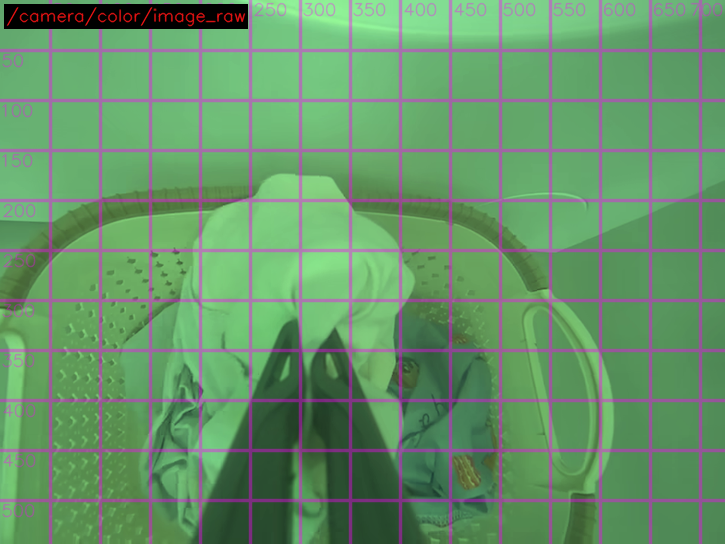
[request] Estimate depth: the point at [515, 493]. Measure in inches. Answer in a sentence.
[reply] The point at [515, 493] lies at roughly 9 inches from the camera.
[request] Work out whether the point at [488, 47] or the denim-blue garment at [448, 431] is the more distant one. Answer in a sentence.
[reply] As for the point at [488, 47] and the denim-blue garment at [448, 431], the farther away is the denim-blue garment at [448, 431].
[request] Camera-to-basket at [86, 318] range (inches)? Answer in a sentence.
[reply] The distance between the lens and the basket at [86, 318] is 7 inches.
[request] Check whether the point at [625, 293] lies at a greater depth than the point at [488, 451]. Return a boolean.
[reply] true
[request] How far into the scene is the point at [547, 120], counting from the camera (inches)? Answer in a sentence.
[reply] The distance between the lens and the point at [547, 120] is 6 inches.
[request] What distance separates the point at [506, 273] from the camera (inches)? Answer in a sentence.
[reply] In camera coordinates, the point at [506, 273] has a depth of 9 inches.
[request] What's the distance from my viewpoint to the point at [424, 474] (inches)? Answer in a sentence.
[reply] The distance from the camera to the point at [424, 474] comes out to 8 inches.
